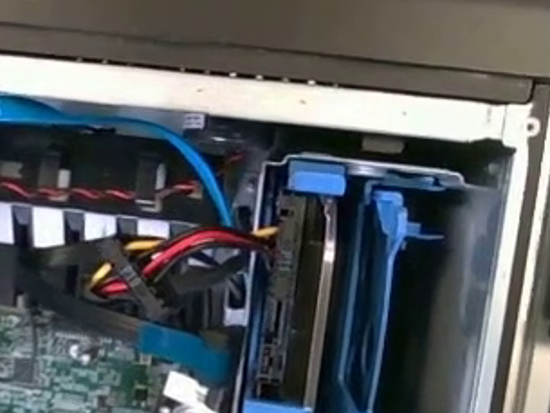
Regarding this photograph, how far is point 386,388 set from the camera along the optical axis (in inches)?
10.28

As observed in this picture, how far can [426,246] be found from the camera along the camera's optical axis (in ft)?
0.841

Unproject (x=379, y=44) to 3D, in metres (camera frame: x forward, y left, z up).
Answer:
(0.197, -0.028, 0.043)

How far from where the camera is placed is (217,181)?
0.846ft

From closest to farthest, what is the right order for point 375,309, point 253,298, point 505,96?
point 505,96
point 253,298
point 375,309

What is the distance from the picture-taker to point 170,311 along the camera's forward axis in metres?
0.177

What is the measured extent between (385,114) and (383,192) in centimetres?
3.8

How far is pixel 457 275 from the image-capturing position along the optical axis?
0.249m

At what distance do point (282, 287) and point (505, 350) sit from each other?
0.065 meters

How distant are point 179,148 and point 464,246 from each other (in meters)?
0.103

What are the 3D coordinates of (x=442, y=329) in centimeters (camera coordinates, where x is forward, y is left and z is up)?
(25.5, -5.9, -4.4)

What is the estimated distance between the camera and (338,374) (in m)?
0.253

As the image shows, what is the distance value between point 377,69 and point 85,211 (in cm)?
12.5

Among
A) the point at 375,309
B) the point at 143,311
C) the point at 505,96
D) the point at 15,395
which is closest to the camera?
the point at 143,311

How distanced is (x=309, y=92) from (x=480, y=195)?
0.233 feet

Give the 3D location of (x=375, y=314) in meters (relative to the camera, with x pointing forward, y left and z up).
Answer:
(0.244, -0.034, -0.037)

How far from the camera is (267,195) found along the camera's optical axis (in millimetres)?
217

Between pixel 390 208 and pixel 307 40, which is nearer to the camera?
pixel 307 40

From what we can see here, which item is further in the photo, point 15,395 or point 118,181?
point 15,395

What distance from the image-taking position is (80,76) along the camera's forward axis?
0.195 metres

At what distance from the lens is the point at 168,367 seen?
35.1 cm

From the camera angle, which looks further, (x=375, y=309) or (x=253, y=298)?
(x=375, y=309)

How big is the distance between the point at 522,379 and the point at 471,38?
23.9 cm
